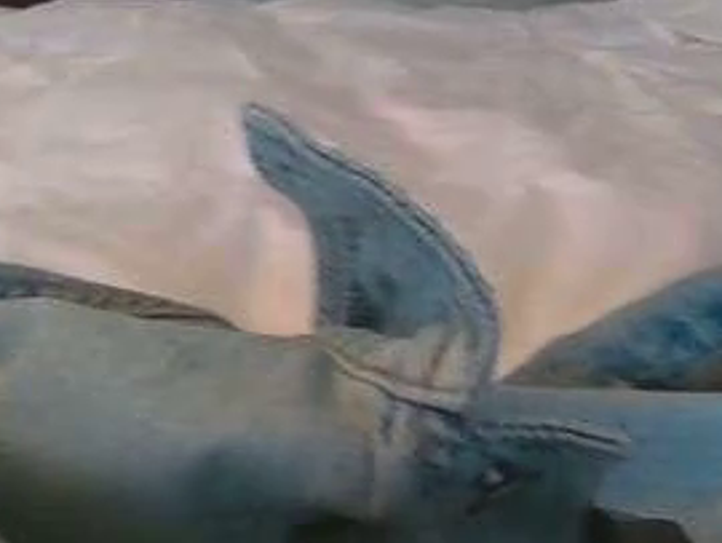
farther from lens, point x=92, y=218 or point x=573, y=12:
point x=573, y=12
direct distance point x=97, y=116–point x=573, y=12 (centimeters):
89.7
camera depth of point x=191, y=260 (centimeters):
49.0
range to point x=274, y=308 (centimeters):
46.0
lens-to-point x=30, y=164 distance (centimeters):
67.1
